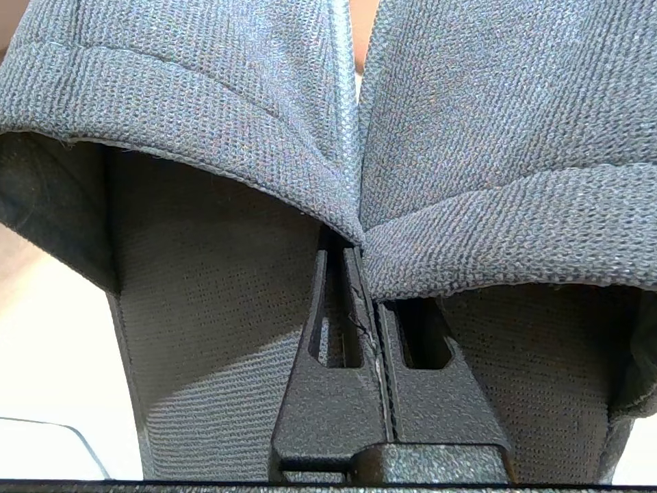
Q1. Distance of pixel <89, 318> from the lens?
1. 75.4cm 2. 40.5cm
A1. 1. 75.4cm

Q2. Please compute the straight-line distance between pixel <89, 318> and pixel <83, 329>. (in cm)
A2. 2.1cm

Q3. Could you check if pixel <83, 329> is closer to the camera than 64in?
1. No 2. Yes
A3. 2. Yes

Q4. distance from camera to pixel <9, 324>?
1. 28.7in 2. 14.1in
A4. 1. 28.7in

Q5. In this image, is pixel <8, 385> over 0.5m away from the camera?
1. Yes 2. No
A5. 1. Yes

